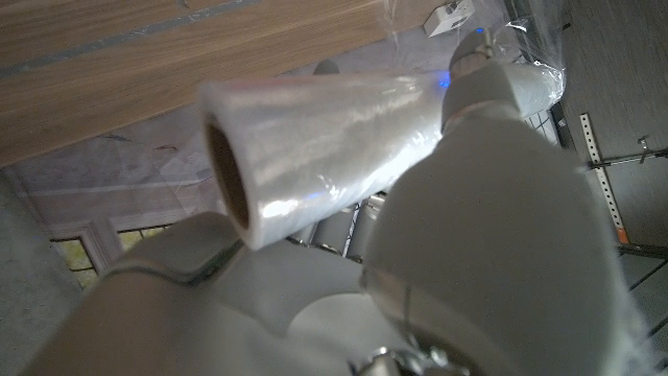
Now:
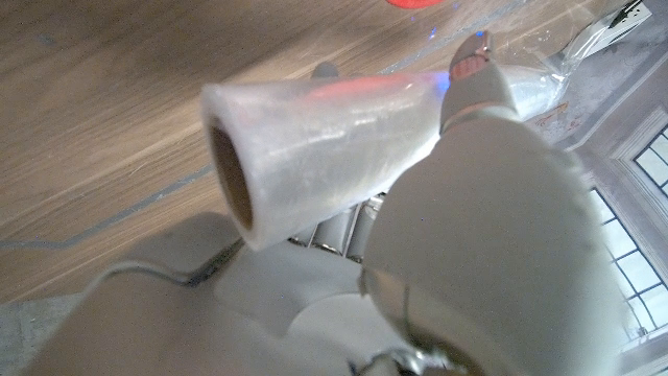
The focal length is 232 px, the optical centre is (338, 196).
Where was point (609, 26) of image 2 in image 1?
[448, 11]
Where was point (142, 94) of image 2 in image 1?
out of view
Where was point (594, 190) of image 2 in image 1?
hidden
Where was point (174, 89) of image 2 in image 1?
out of view
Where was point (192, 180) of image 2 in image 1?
[64, 59]
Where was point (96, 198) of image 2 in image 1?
out of view
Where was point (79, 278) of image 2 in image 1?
out of view
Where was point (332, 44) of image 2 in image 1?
out of view
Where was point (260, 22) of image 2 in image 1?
out of view
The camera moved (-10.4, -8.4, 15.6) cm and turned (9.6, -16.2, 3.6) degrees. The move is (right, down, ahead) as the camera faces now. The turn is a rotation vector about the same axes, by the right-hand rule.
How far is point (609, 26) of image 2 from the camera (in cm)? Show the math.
Match in image 1: (448, 11)
Lens distortion: small, but non-square pixels can throw off triangulation
Depth ~ 53.0 cm
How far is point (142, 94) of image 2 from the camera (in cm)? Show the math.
Match in image 1: out of view, so can't triangulate
Depth ~ 21.0 cm
